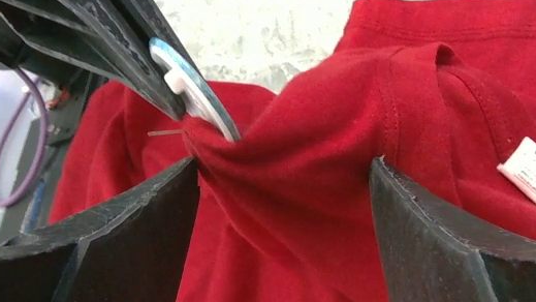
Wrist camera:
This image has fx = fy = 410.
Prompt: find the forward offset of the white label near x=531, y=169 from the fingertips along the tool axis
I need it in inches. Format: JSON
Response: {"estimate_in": 0.5}

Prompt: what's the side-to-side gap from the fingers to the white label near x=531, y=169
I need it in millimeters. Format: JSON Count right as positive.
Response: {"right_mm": 105}

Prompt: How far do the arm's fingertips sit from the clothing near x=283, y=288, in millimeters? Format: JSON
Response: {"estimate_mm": 120}

